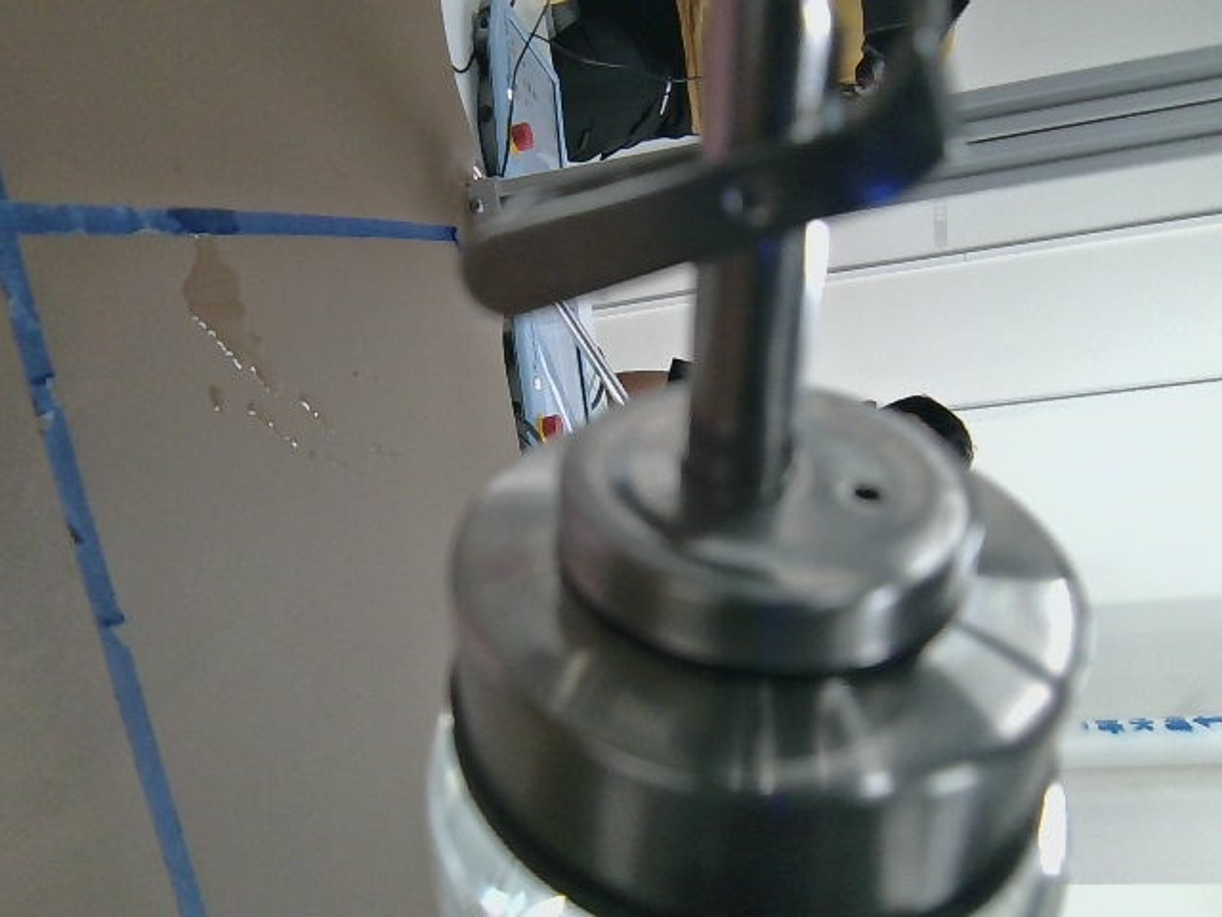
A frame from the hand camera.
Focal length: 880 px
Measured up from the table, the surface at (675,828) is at 22.2cm.
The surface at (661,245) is 23.4cm above the table.
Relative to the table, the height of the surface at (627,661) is 21.8cm.
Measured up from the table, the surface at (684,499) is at 22.7cm.
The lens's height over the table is 25.1cm.
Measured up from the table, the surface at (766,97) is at 24.9cm.
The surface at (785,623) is 23.8cm above the table.
